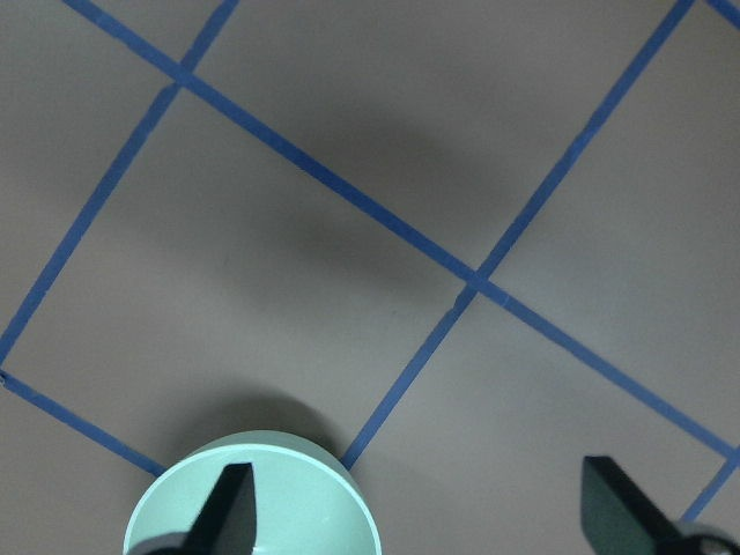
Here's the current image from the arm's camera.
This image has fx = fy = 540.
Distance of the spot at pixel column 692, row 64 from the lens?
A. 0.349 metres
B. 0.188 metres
A
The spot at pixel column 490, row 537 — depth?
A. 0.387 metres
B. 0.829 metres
A
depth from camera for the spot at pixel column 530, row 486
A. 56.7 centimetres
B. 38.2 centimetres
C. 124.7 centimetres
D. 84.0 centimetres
B
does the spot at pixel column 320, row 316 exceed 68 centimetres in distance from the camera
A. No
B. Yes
A
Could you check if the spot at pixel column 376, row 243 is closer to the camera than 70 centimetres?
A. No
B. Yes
B
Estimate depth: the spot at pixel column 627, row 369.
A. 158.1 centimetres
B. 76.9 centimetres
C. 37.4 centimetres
C
